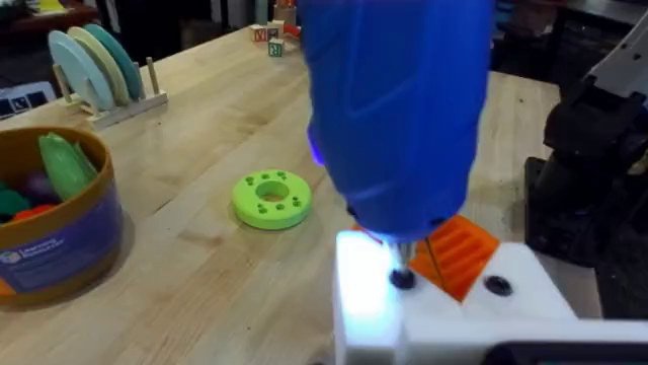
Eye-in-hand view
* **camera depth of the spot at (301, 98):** 26 inches
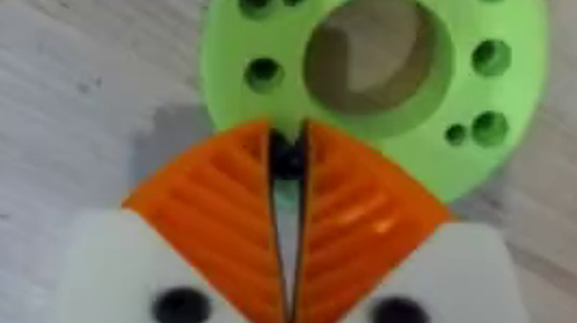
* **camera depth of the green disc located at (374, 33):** 8 inches
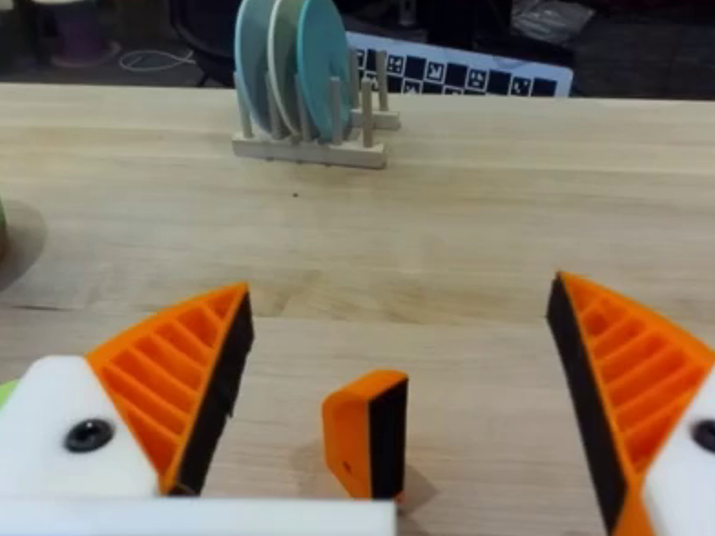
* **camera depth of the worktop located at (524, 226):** 19 inches
